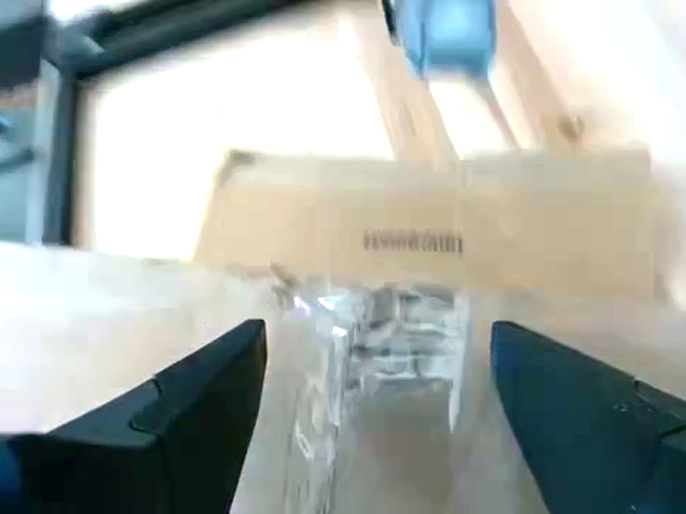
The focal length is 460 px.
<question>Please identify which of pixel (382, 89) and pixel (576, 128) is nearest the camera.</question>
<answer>pixel (576, 128)</answer>
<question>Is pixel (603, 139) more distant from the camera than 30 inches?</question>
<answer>no</answer>
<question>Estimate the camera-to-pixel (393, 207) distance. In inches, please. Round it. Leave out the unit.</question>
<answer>13</answer>
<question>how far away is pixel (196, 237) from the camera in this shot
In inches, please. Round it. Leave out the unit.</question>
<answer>14</answer>
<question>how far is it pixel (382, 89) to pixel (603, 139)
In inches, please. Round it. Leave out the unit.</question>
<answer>7</answer>
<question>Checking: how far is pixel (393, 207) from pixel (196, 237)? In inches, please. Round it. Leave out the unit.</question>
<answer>6</answer>
